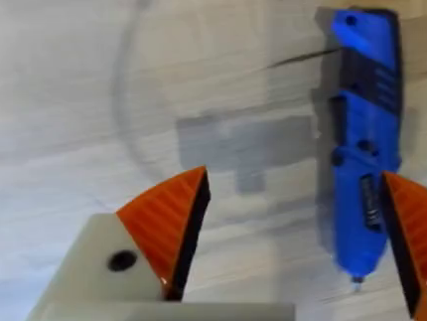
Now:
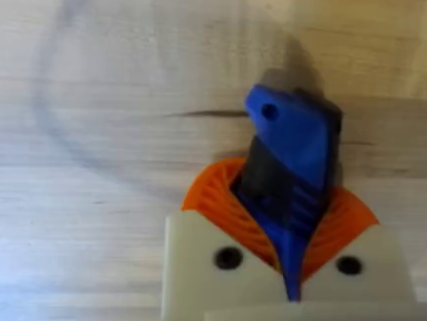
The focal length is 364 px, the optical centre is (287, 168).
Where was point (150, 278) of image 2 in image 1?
[261, 204]
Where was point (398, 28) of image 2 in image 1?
out of view
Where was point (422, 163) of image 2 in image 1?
out of view
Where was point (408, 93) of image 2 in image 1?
[419, 12]
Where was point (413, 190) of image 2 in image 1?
out of view
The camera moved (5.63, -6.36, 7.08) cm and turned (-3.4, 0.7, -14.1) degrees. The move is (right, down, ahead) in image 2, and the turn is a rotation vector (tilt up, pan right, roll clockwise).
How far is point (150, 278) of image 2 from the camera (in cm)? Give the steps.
In image 1: (261, 204)
Lens distortion: small
With the camera's turn undone = (261, 204) rotated by (3.4, -0.7, 14.1) degrees = (251, 175)
Shift in y = 175 − 278 = -103 px
Pixels from centre = 175 − 168 = 7 px
Depth = (focal length × move down − pixels from centre × move ahead) / shift = (364 × (-6.36) − 7 × 7.08) / (-103) = (-2315.04 − 49.56) / (-103) = -2364.6 / (-103) = 23.0 cm
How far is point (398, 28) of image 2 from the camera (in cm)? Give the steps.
In image 1: out of view, so can't triangulate
Depth by eye ≈ 17.0 cm
